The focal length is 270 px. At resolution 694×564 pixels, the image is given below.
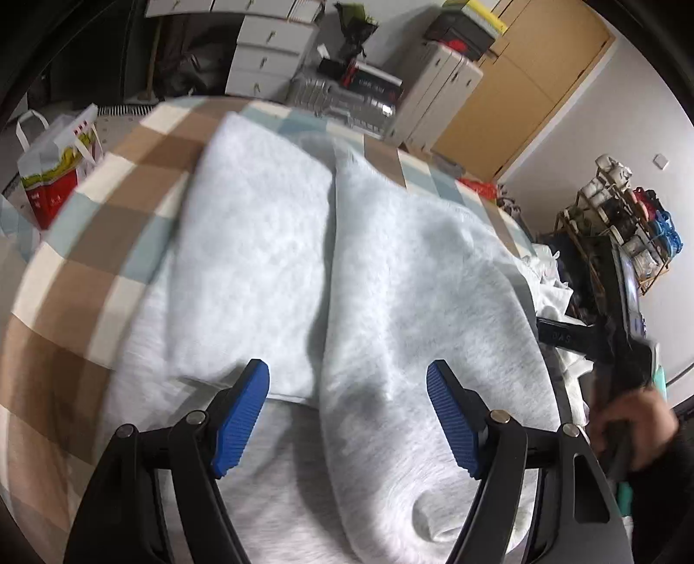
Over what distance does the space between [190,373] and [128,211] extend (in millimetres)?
128

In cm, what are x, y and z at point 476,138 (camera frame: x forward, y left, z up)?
(148.2, -90.7, 110.8)

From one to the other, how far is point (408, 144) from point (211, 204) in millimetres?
1224

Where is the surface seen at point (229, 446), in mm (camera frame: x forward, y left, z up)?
(63, 35, -44)

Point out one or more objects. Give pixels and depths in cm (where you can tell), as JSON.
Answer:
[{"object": "checked bedspread", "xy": [87, 243]}, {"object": "large pale grey garment", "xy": [347, 269], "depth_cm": 15.3}, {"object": "wooden door", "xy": [525, 87]}, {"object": "silver case", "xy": [343, 100], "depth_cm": 79.9}, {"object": "bed stand white drawer units", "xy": [269, 52]}, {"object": "paper bag", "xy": [57, 165]}]

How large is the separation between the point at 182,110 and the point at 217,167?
0.143 metres

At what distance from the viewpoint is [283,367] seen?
0.399 ft

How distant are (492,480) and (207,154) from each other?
22.6 cm

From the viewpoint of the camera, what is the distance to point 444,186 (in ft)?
1.136

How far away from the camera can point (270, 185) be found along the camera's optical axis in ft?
0.545

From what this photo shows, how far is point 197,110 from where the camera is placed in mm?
199

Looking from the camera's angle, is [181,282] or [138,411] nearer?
[138,411]

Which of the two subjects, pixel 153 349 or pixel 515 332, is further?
pixel 515 332

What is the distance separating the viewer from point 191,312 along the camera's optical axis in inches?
4.24

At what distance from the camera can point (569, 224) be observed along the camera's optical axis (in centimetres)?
97.7

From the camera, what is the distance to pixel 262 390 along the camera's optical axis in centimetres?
9.5

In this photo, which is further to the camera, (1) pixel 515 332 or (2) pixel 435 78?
(2) pixel 435 78

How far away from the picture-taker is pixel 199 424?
0.062m
